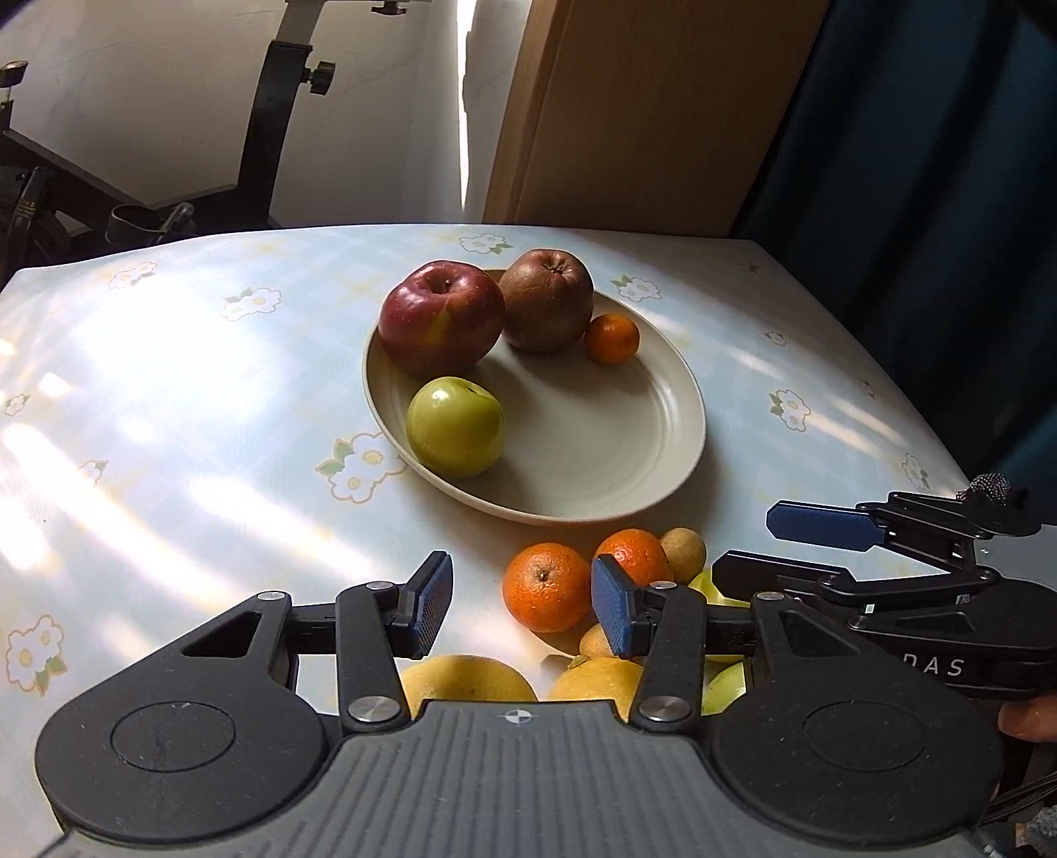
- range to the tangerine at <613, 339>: 30.0 cm
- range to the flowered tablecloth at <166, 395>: 23.6 cm
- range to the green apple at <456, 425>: 21.2 cm
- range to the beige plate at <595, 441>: 27.8 cm
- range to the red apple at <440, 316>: 23.7 cm
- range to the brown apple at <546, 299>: 27.5 cm
